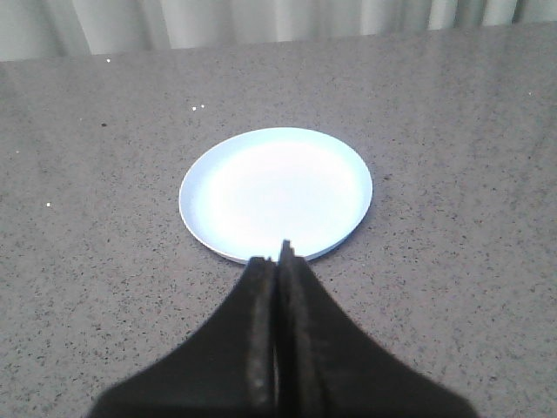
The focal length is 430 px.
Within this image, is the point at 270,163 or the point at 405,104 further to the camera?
the point at 405,104

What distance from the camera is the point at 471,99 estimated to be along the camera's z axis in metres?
0.514

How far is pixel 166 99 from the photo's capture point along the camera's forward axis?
58.1 cm

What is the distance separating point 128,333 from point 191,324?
4.8cm

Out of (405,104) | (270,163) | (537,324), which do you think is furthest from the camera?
(405,104)

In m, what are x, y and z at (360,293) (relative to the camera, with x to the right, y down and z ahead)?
(0.064, 0.082, 0.337)

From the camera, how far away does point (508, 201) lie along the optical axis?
0.391 m

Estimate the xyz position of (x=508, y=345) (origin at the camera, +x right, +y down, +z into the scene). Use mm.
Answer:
(158, 107, 297)

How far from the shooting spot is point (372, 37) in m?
0.661

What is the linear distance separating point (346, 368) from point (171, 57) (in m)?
0.677

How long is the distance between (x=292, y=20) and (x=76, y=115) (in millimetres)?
346

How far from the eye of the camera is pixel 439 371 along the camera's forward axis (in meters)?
0.289

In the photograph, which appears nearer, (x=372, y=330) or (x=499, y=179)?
(x=372, y=330)

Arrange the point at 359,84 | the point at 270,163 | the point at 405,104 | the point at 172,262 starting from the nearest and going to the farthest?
the point at 172,262
the point at 270,163
the point at 405,104
the point at 359,84

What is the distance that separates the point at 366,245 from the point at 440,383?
12.4cm

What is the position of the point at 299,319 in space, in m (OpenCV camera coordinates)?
(0.004, 0.026, 0.085)

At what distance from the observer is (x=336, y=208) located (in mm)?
405

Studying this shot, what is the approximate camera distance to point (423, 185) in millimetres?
418

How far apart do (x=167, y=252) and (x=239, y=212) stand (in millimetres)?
77

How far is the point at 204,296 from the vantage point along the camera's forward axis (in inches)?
13.73

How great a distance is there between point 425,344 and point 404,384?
0.266 m

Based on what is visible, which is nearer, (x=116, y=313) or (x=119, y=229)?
(x=116, y=313)

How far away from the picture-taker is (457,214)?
38.6 centimetres
